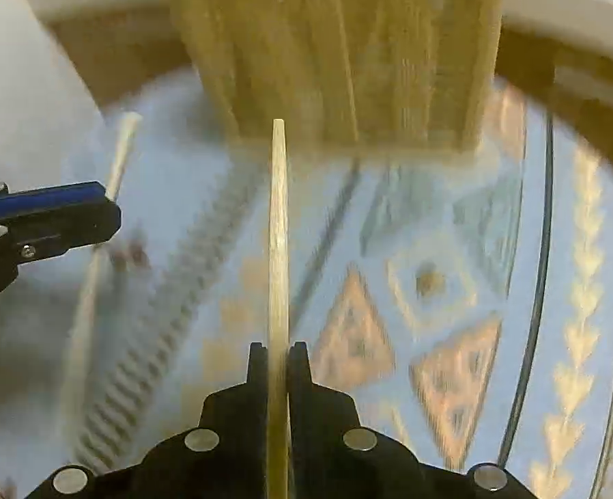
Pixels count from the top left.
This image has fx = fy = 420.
Checking: how far is the surface at <340, 469> from my camera right now, in inches?
Approx. 2.9 inches.
Report the depth value at the basket at <348, 46>. Answer in inches.
Approx. 8.3 inches.
Judging by depth only, is the surface at <299, 248> nearer to the viewer than the surface at <63, 199>? Answer yes or no.
No.
